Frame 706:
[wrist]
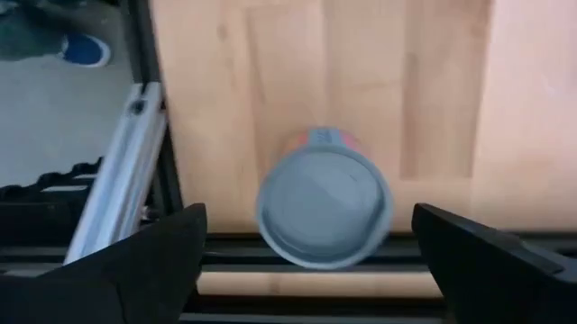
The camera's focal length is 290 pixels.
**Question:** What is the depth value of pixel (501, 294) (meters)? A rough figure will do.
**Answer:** 0.07 metres

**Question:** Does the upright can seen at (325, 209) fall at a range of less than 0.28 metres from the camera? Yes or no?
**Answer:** yes

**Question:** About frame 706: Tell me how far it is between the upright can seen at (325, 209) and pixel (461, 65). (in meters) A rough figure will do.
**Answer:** 0.12 metres

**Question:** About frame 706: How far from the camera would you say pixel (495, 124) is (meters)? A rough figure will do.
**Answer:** 0.18 metres

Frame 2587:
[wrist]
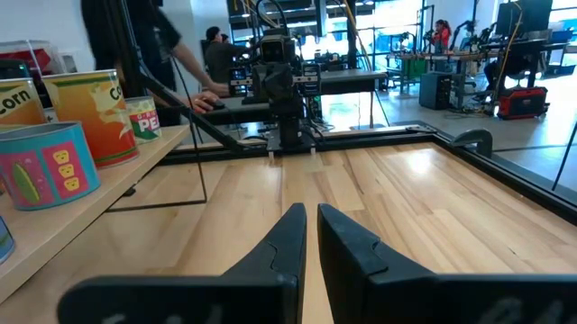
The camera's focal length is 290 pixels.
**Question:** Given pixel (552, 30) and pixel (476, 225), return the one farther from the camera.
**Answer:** pixel (552, 30)

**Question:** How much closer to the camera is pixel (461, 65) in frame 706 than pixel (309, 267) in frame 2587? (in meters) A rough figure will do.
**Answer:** 0.19 metres

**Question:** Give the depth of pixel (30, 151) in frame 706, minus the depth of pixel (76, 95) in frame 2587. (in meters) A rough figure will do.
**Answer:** 0.67 metres

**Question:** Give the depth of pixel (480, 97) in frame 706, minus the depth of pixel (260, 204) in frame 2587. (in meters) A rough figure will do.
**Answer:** -0.35 metres

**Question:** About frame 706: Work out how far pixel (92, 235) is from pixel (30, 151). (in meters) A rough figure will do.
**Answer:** 1.10 metres

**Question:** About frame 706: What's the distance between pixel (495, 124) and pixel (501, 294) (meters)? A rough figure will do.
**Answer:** 0.14 metres

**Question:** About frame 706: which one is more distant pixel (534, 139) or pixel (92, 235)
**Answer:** pixel (534, 139)

